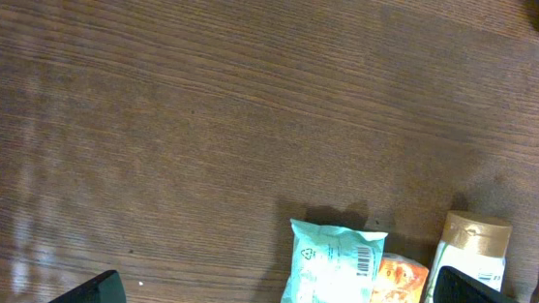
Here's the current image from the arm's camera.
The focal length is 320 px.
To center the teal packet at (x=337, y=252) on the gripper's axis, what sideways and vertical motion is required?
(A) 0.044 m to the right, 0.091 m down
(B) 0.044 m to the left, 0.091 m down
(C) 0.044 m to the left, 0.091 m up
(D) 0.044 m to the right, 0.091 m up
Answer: A
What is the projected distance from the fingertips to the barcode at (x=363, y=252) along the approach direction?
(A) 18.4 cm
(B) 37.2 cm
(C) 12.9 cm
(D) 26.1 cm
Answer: C
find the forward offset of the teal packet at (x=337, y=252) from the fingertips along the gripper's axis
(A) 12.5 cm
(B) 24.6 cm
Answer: A
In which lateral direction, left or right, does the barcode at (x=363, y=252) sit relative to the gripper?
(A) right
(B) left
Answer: A
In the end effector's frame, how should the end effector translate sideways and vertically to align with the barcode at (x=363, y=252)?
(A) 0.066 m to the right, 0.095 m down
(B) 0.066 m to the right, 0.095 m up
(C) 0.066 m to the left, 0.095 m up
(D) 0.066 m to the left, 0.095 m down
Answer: A
